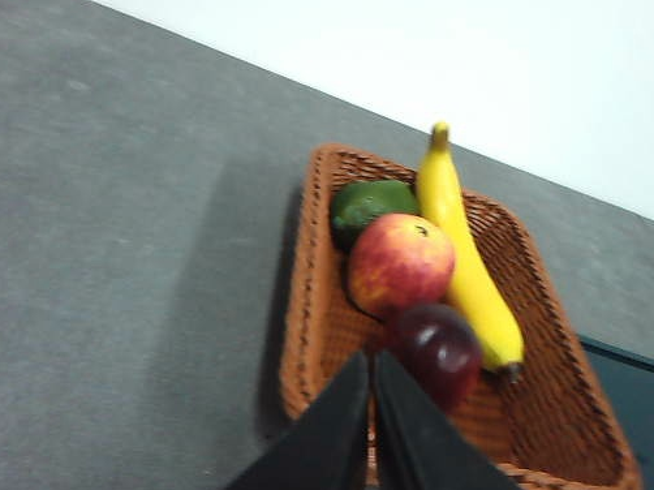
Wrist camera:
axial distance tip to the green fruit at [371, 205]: 12 inches
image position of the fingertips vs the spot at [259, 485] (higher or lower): Higher
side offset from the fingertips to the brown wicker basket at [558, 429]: Right: 4 inches
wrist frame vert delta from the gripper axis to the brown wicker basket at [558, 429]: Down: 6 inches
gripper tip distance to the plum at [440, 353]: 8 inches
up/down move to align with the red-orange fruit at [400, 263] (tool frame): Down: 3 inches
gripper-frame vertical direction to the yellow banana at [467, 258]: Down
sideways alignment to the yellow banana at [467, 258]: Right: 3 inches
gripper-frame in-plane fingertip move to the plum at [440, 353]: Right: 1 inch / down: 4 inches
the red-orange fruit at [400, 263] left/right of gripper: Right
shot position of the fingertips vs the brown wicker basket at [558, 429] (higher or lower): Higher
